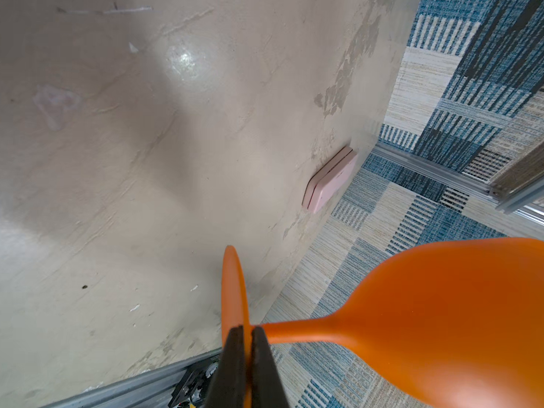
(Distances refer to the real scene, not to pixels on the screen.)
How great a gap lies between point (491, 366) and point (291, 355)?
73.2cm

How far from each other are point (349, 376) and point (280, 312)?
0.784ft

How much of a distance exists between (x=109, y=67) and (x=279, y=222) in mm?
334

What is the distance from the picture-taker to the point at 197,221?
221mm

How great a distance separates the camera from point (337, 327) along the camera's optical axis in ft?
0.417

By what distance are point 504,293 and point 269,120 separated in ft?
0.652

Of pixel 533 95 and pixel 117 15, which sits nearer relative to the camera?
pixel 117 15

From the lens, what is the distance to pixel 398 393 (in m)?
0.673

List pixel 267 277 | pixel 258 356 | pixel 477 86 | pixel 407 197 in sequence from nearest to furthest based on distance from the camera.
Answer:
pixel 258 356
pixel 267 277
pixel 477 86
pixel 407 197

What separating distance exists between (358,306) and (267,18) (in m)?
0.185

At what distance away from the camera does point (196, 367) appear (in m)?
0.407

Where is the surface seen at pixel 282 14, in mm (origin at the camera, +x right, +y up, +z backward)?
(7, 135, -188)

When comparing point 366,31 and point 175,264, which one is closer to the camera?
point 175,264

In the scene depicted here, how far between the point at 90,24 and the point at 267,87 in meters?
0.142

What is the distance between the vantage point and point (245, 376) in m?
0.075

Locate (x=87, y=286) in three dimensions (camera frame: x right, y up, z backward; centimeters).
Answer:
(-12.2, -5.1, -15.3)

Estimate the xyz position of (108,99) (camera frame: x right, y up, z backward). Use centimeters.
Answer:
(-8.0, 4.8, -11.2)

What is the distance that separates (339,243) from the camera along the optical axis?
0.830m

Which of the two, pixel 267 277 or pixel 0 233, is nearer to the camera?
pixel 0 233

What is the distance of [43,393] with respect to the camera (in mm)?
164

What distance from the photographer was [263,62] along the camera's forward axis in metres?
0.195

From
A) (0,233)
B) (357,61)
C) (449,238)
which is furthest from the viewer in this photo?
(449,238)

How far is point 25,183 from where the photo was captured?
0.325 feet
